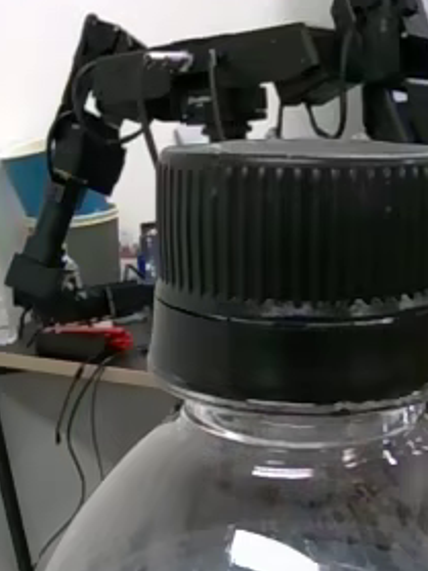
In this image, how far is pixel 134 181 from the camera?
2217 mm

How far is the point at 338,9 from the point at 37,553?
1662mm

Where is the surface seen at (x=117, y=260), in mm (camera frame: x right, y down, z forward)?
(-209, -49, 1831)

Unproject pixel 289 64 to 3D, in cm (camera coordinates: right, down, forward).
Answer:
(5.6, -15.8, 60.8)

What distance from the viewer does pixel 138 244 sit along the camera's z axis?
2.098 metres

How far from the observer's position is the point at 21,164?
68.73 inches

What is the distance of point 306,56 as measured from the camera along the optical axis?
0.597 m

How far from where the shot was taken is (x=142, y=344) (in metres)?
1.648

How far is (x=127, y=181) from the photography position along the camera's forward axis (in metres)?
2.190

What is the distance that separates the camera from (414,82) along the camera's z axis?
0.598 m

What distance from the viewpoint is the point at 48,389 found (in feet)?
6.373

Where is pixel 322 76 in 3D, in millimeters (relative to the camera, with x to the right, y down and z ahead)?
(80, -150, 608)

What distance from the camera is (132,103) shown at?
69.9 centimetres
